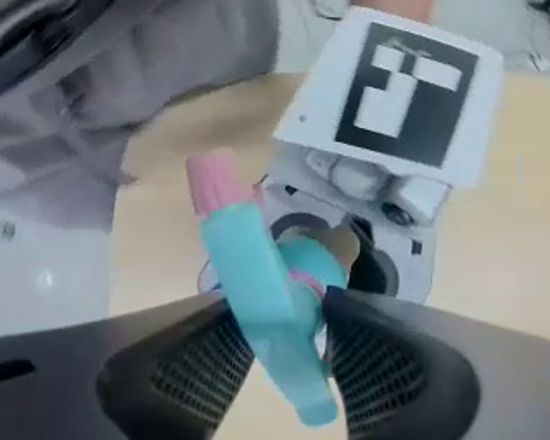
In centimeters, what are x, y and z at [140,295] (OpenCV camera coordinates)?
(-16.0, 9.5, 30.5)

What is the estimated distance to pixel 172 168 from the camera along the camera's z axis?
0.325m

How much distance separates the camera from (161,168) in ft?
1.076

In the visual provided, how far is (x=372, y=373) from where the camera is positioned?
90 mm

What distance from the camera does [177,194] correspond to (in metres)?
0.318

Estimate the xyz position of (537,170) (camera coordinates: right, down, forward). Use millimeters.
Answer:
(351, -47, 253)

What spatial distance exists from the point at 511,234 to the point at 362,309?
293 millimetres

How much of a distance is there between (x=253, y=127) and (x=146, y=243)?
0.648 ft

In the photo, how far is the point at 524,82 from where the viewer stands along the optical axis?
0.274 m

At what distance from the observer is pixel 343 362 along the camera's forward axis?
11.1 cm

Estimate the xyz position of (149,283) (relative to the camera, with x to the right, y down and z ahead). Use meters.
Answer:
(-0.148, 0.079, 0.304)

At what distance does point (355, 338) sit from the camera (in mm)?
94

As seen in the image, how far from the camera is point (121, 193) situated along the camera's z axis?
332 mm

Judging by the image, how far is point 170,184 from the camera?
32.2 centimetres

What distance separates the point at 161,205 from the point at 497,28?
222.6cm
